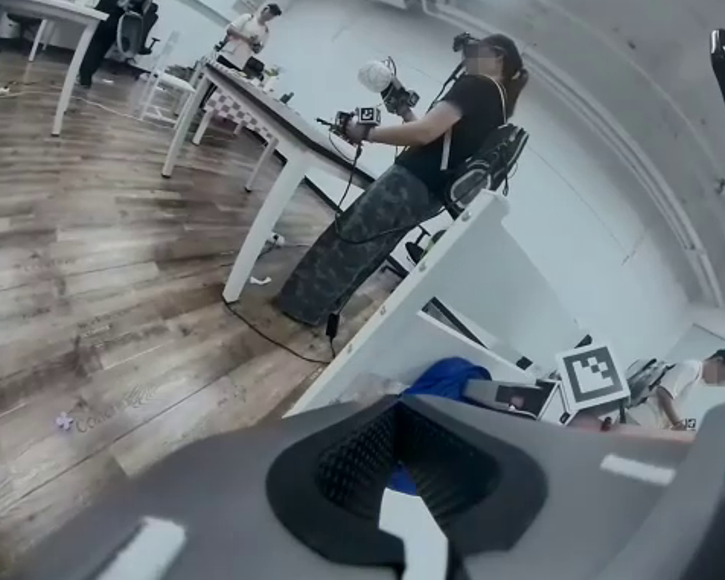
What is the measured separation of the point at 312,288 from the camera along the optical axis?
1069 mm

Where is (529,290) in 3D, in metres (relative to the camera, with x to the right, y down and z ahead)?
(0.209, 0.001, 0.244)

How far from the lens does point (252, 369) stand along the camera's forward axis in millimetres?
840

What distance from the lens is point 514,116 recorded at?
6.211 feet

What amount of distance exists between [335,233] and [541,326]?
84.6 centimetres

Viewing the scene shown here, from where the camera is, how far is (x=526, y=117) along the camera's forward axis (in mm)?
1839

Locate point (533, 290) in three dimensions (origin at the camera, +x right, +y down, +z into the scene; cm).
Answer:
(21.7, 0.1, 24.5)

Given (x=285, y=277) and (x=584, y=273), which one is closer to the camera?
(x=285, y=277)

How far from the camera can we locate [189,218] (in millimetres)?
1170

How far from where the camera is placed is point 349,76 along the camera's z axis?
8.211ft

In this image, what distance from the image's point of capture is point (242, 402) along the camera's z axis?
728 millimetres

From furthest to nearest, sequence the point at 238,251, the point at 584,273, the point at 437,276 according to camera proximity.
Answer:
the point at 584,273
the point at 238,251
the point at 437,276

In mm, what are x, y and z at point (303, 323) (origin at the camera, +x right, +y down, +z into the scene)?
(-303, 172, 1180)

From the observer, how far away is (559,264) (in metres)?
2.030

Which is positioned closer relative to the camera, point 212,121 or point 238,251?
point 238,251

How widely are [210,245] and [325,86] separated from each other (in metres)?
3.087

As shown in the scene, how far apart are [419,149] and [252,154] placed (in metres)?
2.654

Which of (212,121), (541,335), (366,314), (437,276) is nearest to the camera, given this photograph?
(437,276)

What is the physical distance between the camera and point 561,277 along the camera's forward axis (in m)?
2.047

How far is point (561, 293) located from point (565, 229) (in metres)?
0.751

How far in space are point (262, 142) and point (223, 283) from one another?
3210 millimetres

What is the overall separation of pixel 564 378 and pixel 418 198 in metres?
0.809
